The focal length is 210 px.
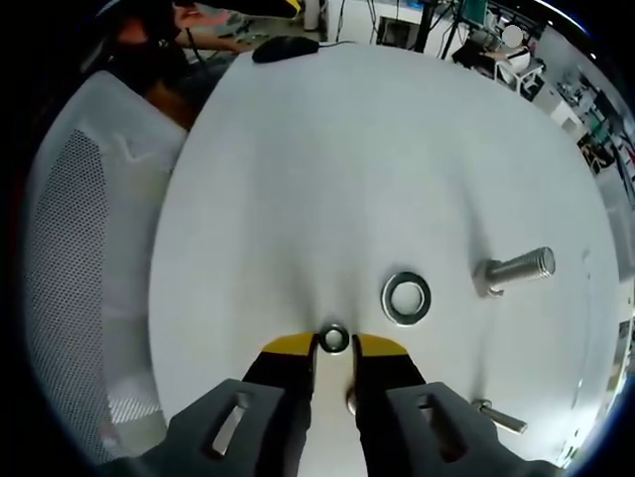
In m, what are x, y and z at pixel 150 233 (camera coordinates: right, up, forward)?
(-0.164, 0.009, 0.146)

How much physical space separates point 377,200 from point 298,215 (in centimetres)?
5.9

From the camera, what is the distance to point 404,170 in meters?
0.159

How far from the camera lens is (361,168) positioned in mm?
159

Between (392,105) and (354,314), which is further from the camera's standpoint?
(392,105)

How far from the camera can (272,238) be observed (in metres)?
0.141

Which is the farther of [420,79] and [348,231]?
[420,79]

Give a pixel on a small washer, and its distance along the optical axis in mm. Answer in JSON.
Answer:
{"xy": [335, 337], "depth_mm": 121}

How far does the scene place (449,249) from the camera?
0.138 m

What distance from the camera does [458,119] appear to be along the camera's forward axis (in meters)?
0.189

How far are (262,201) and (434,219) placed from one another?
0.130 meters

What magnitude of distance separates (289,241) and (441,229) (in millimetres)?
112

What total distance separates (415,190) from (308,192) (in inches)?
3.30

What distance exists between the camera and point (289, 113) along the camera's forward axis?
7.16 inches

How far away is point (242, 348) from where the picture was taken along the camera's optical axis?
118mm

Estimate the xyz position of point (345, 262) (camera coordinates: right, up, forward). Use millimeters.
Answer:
(13, -13, 135)

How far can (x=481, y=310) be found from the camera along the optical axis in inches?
4.84

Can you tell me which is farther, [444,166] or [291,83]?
[291,83]
